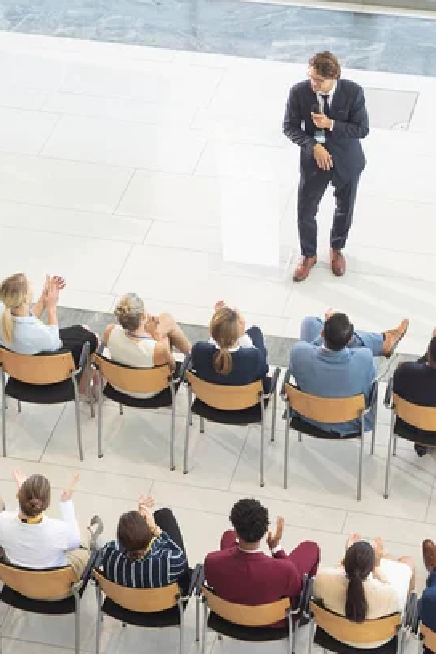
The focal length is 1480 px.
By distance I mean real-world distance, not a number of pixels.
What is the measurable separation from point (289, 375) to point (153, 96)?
3794 mm

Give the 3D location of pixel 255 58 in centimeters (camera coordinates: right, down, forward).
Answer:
(28, -198, 1094)

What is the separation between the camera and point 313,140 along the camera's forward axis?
8400 mm

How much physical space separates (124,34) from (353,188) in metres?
3.40

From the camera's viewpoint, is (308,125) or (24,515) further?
(308,125)

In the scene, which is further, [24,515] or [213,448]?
[213,448]

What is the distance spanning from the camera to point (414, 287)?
28.7ft

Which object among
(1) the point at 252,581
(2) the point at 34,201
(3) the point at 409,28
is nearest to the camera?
(1) the point at 252,581

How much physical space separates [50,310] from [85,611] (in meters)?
1.58

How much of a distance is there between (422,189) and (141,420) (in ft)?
8.97

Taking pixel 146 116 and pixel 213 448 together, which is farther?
pixel 146 116

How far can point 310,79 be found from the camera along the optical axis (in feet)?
27.2

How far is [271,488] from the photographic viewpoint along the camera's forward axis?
24.3 feet

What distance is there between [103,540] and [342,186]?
2699 millimetres

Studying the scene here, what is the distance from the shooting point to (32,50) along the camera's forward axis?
1113 cm

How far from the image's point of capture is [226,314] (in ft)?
23.1

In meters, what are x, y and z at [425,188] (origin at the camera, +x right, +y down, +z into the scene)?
(1.33, -0.89, 9.51)

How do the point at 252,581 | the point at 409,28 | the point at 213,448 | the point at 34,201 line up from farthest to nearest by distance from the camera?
the point at 409,28, the point at 34,201, the point at 213,448, the point at 252,581

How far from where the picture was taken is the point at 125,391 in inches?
293

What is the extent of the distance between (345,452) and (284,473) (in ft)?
1.35

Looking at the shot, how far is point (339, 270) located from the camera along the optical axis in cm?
885

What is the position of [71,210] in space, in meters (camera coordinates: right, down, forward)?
(-0.93, -0.74, 9.45)

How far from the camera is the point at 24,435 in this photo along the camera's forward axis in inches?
307
